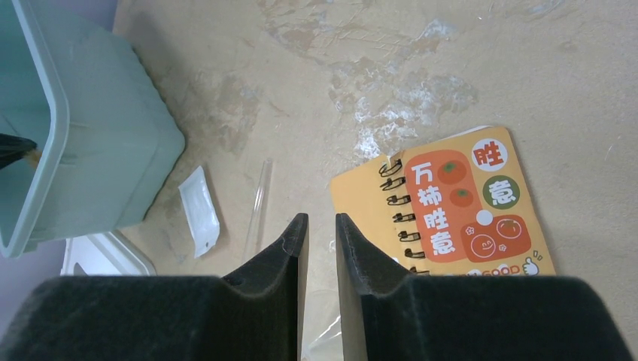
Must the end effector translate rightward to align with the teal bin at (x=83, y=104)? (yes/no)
No.
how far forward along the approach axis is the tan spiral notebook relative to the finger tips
45 millimetres.
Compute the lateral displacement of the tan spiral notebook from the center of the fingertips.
74 millimetres to the right.
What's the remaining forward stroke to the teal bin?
181 millimetres.
